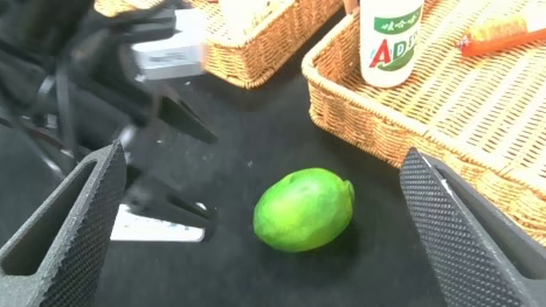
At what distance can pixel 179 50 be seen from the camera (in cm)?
22.4

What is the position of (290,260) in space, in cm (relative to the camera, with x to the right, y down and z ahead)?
(1.4, 9.3, 32.4)

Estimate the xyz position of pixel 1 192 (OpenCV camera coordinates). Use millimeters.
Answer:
(-337, 47, 436)

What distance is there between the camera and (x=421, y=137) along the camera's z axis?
0.979ft

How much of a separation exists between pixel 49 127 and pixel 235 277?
191 millimetres

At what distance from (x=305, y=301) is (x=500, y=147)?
0.213 meters

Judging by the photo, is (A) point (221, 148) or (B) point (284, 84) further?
(B) point (284, 84)

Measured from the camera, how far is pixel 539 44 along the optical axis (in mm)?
401

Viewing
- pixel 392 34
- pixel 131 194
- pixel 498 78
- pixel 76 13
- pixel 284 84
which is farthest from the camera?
pixel 284 84

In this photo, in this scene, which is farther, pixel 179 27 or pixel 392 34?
pixel 392 34

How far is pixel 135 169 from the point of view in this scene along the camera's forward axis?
251 mm

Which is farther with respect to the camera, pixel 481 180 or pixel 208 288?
pixel 208 288

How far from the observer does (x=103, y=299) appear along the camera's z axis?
0.334m

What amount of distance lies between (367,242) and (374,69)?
0.557 ft

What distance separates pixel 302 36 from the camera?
18.59 inches

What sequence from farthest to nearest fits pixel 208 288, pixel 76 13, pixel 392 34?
pixel 392 34 > pixel 208 288 > pixel 76 13

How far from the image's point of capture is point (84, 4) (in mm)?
210

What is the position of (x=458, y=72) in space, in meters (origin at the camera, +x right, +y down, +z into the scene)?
(0.182, -0.079, 0.400)

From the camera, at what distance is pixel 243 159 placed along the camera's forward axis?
39.7 cm

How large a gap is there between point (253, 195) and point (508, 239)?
0.968 ft

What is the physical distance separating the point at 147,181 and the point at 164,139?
18.1 centimetres

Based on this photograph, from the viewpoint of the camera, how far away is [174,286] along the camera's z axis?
32.9cm
